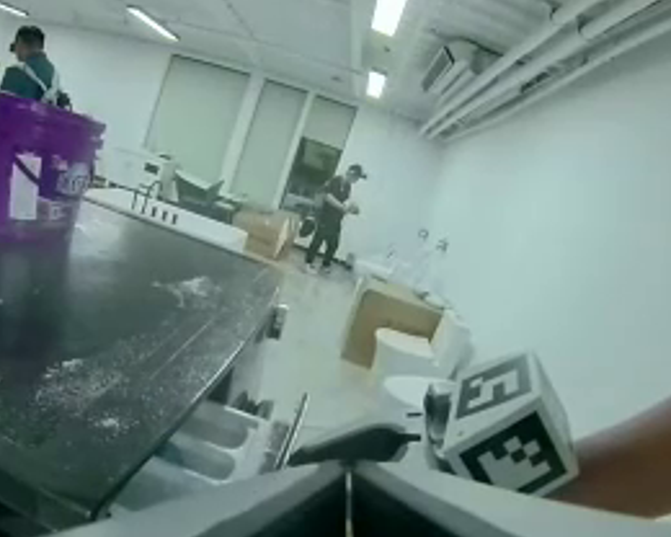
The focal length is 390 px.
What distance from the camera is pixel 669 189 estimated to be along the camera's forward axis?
1.315 m

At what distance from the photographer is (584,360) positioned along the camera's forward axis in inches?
63.16

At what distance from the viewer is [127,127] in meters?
4.665

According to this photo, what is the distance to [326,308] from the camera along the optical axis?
4.167m

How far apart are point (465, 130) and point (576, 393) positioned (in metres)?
3.685

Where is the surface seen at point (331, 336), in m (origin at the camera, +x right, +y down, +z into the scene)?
(-0.037, 0.633, 3.549)

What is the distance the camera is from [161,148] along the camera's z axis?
15.755 feet

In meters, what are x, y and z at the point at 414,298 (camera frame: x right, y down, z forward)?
(0.649, 0.247, 3.165)

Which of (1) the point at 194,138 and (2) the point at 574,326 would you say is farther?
(1) the point at 194,138

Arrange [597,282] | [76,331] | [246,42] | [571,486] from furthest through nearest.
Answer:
1. [246,42]
2. [597,282]
3. [76,331]
4. [571,486]

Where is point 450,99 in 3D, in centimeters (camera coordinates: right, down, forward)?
(123.1, -182.7, 389.7)

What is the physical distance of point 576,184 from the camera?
207.5 cm

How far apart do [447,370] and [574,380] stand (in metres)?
1.189

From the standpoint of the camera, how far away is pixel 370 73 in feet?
13.625

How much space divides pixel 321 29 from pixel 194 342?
14.396 feet

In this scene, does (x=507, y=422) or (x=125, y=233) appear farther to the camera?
(x=125, y=233)

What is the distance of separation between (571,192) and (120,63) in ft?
17.772

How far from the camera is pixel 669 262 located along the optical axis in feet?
4.089

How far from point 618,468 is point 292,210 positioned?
4.821m

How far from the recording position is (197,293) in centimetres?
50.2

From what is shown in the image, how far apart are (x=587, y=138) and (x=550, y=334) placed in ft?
4.002

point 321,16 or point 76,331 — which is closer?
point 76,331

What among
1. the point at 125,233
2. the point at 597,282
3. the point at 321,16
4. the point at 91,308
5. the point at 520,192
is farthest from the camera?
the point at 321,16
